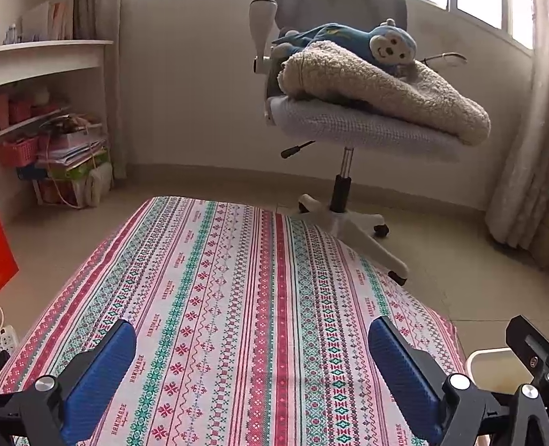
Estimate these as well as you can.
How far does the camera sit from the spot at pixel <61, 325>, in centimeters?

31.0 centimeters

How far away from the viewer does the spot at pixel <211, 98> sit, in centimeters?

120.5 centimeters

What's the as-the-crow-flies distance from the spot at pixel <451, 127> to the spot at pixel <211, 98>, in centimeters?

100.3 centimeters

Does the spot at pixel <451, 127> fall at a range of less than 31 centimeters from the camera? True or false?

false

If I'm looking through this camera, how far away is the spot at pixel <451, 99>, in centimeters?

53.4 centimeters

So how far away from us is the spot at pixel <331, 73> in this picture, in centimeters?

50.8 centimeters

